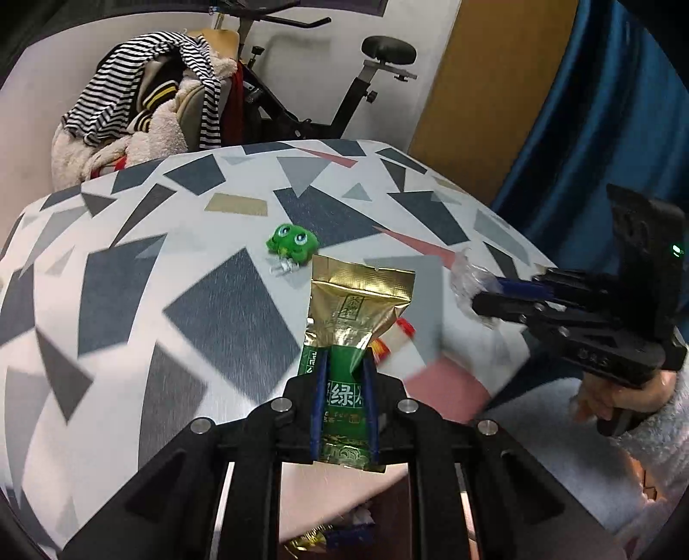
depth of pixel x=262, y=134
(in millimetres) Its depth is about 972 mm.
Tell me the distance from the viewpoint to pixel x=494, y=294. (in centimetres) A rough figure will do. The depth is 16 cm.
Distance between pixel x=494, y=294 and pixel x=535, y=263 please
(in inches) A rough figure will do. Roughly 14 in.
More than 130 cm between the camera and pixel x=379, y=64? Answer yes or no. no
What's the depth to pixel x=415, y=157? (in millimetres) It's roughly 663 mm from the lens.
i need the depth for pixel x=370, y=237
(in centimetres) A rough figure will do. Approximately 32 cm.
